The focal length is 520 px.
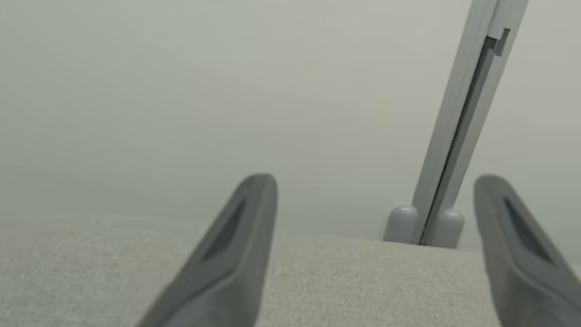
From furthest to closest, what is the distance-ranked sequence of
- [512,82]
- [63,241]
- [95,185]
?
[95,185]
[512,82]
[63,241]

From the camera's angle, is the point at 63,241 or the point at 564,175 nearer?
the point at 63,241

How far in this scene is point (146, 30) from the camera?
63.4 cm

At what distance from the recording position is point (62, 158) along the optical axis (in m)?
0.72

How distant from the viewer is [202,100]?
0.67 meters

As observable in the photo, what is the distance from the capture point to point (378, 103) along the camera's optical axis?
0.66 m

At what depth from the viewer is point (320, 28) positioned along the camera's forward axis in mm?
617

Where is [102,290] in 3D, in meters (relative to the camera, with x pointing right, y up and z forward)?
(-0.111, -0.076, 0.340)

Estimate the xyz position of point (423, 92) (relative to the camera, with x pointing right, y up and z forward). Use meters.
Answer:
(0.168, 0.090, 0.646)

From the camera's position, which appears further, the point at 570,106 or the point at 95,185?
the point at 95,185

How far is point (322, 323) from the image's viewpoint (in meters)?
0.33

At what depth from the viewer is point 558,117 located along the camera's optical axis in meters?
0.65

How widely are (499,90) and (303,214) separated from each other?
31.6 cm

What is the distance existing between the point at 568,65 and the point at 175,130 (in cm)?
50.7

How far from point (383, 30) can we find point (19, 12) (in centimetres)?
40.9

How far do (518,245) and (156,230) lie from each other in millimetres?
361

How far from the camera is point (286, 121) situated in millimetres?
675

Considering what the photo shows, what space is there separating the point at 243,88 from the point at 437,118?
248 mm

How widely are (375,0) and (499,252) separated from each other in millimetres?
559

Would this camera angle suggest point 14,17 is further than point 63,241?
Yes

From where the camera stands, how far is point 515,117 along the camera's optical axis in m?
0.66

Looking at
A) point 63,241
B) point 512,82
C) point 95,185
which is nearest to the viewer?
point 63,241

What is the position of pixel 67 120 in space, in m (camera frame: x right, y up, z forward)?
(-0.268, 0.053, 0.695)
